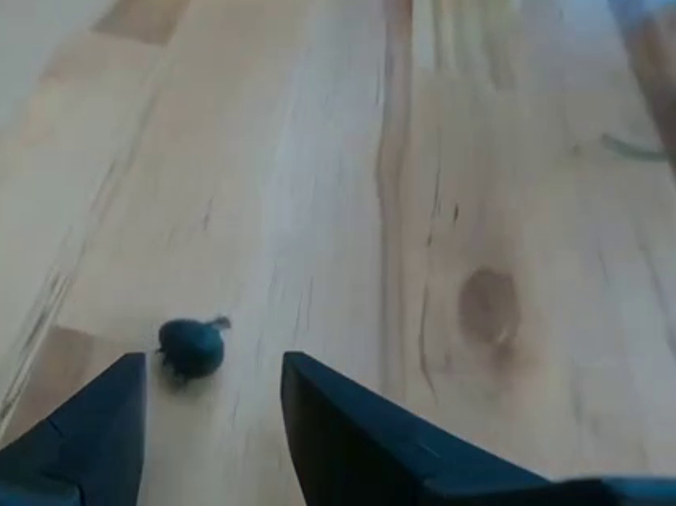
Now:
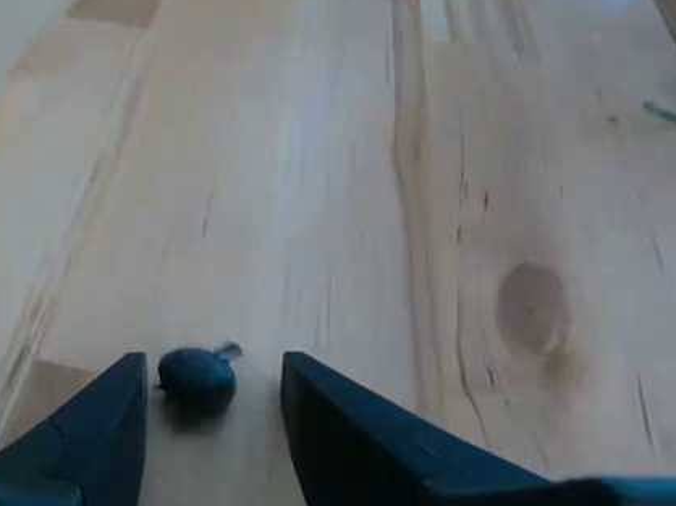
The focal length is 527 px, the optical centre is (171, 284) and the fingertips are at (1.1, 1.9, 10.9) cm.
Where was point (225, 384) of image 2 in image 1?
[215, 349]
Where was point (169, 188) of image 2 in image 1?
[175, 189]
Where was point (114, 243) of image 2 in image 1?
[124, 233]
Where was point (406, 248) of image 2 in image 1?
[382, 250]
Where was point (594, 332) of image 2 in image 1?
[542, 331]
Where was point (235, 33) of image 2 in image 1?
[244, 54]
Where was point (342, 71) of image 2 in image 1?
[336, 94]
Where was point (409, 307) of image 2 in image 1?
[381, 301]
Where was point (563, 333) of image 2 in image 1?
[513, 330]
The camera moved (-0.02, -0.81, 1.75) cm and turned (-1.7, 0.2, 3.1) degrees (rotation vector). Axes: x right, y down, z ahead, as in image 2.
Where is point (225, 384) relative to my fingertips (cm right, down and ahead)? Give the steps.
In image 1: (215, 349)
Lens distortion: small
Corrected for the turn = (215, 349) rotated by (1.7, -0.2, -3.1) degrees = (216, 331)
Shift in y = 331 − 384 = -53 px
Pixels from centre = 331 − 284 = 47 px
Depth = (focal length × move down − pixels from centre × move ahead) ÷ shift = (527 × (-0.81) − 47 × 1.75) ÷ (-53) = (-426.87 − 82.25) ÷ (-53) = -509.12 ÷ (-53) = 9.6 cm
Right of the camera = (x − centre x) × depth ÷ focal length = (225 − 171) × 9.6 ÷ 527 = 1.0 cm
Down from the camera = (y − centre y) × depth ÷ focal length = (384 − 284) × 9.6 ÷ 527 = 1.8 cm
From the fingertips = (right, down, depth) − fingertips = (1.0, 1.8, 9.6) − (1.1, 1.9, 10.9) = (-0.1, -0.1, -1.3) cm
Between the fingers? yes
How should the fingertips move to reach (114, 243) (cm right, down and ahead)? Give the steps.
In image 1: (124, 233)
Lens distortion: small
Corrected for the turn = (124, 233) rotated by (1.7, -0.2, -3.1) degrees = (119, 220)
Shift in y = 220 − 243 = -23 px
Pixels from centre = 220 − 284 = -64 px
Depth = (focal length × move down − pixels from centre × move ahead) ÷ shift = (527 × (-0.81) − (-64) × 1.75) ÷ (-23) = (-426.87 − (-112)) ÷ (-23) = -314.87 ÷ (-23) = 13.7 cm
Right of the camera = (x − centre x) × depth ÷ focal length = (114 − 171) × 13.7 ÷ 527 = -1.5 cm
Down from the camera = (y − centre y) × depth ÷ focal length = (243 − 284) × 13.7 ÷ 527 = -1.1 cm
From the fingertips = (right, down, depth) − fingertips = (-1.5, -1.1, 13.7) − (1.1, 1.9, 10.9) = (-2.6, -3.0, 2.8) cm
Between the fingers? no
